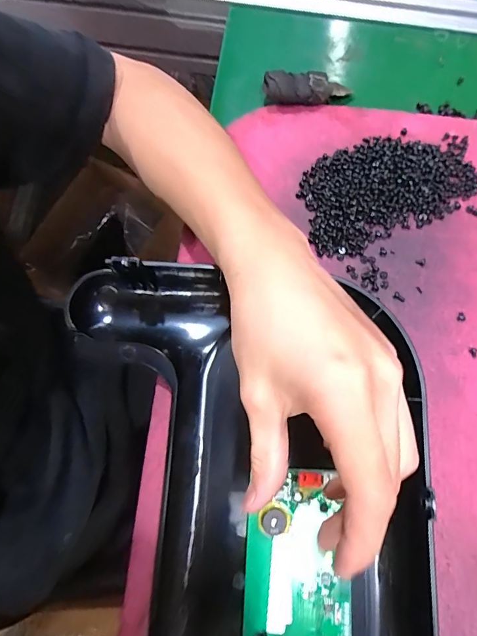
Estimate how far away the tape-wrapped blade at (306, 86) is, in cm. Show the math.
Opposite edges: (262, 88), (349, 88)
Actual span: about 6.7 cm
Span in pixels = 349 - 262 = 87 px
Focal length: about 390 px
Distance = focal length * actual span / span in pixels = 390 * 6.7 / 87 = 30.0 cm
